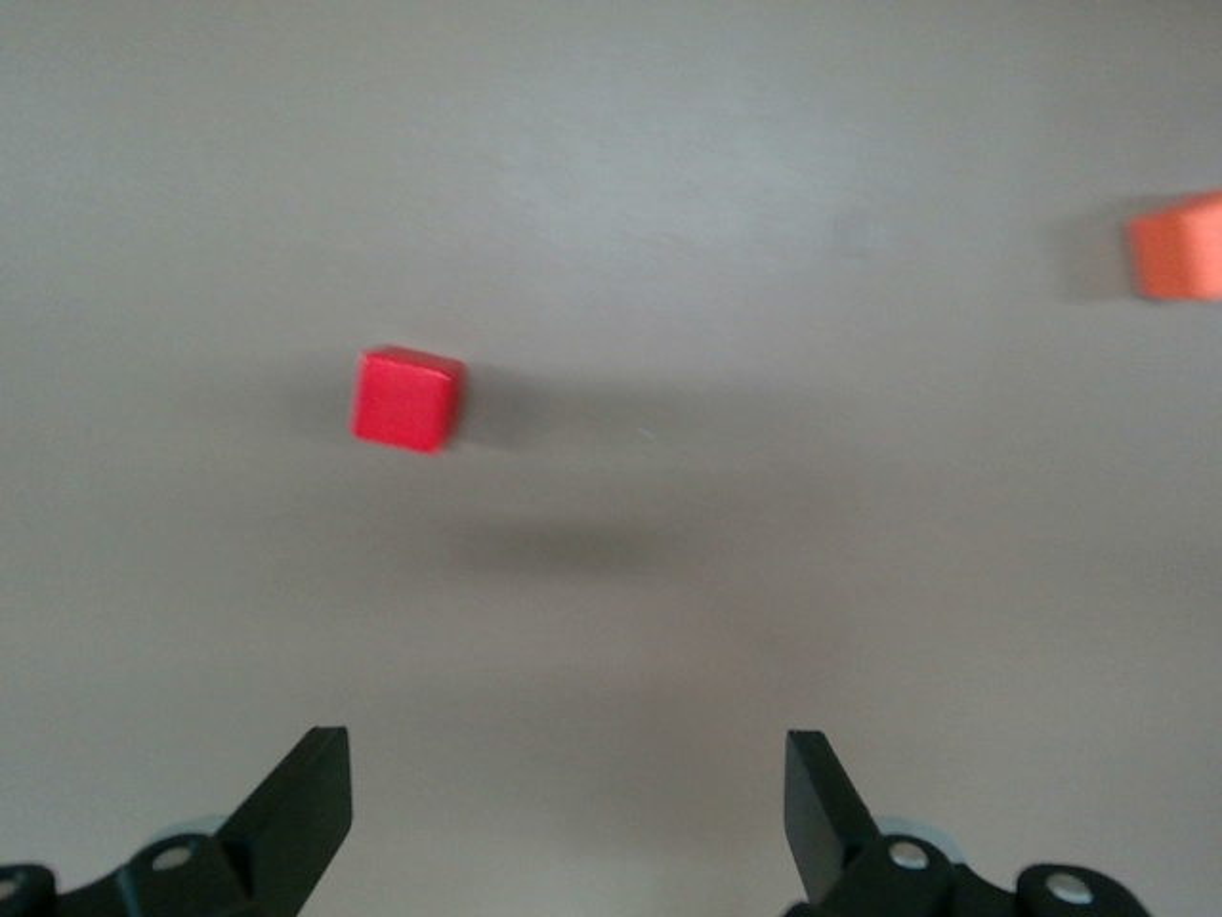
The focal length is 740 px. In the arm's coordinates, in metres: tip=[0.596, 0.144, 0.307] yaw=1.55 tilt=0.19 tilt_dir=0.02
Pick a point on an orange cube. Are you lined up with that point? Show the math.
Orange cube: at (1179, 249)
Going straight down, the gripper lands at: (595, 430)
Error right in the picture ≈ 0.329 m
Error up in the picture ≈ 0.104 m
Picture right, in the arm's axes = (cos(yaw), sin(yaw)) = (cos(1.55), sin(1.55)) = (0.021, 1.000)
Picture up, in the arm's axes = (-sin(yaw), cos(yaw)) = (-1.000, 0.021)
Move = error right * picture right + error up * picture up = 0.329 * (0.021, 1.000) + 0.104 * (-1.000, 0.021) = (-0.097, 0.331) m
Target = tip + move = (0.596, 0.144) + (-0.097, 0.331) = (0.499, 0.475) m
Distance to move = sqrt((-0.097)^2 + 0.331^2) = 0.345 m
Lined up (within 0.02 m)? 0.345 >= 0.02, so no
